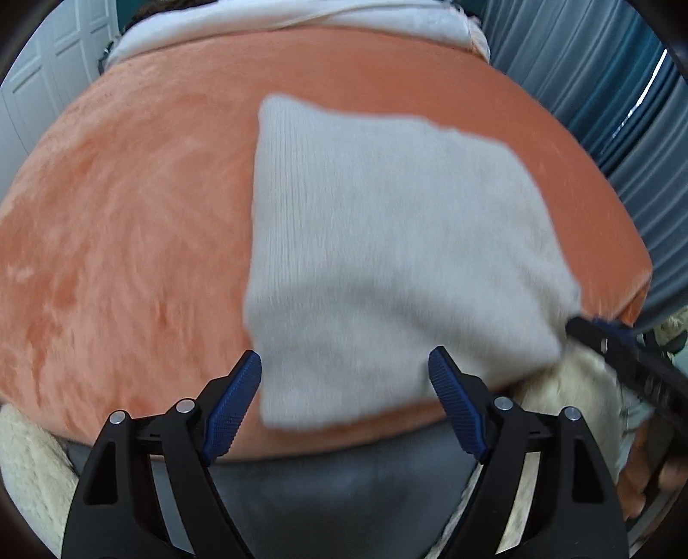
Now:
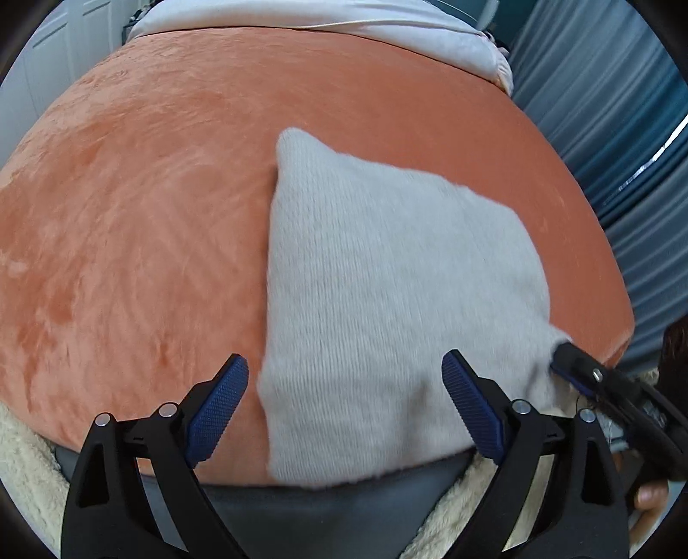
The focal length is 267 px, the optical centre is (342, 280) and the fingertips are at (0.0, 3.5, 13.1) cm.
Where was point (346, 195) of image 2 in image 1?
[326, 142]
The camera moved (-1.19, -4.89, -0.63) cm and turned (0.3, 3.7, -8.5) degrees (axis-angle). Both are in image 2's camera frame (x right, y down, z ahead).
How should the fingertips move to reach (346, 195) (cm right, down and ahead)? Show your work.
Match in image 1: (326, 142)
Lens distortion: too large to triangulate
Estimated depth ≈ 18.2 cm
Right of the camera ≈ 0.3 cm
Down from the camera ≈ -6.0 cm
Offset = (right, down, depth) − fingertips = (0.3, -6.0, 18.2) − (0.0, 3.5, 13.1) = (0.3, -9.5, 5.1) cm
Between the fingers? no
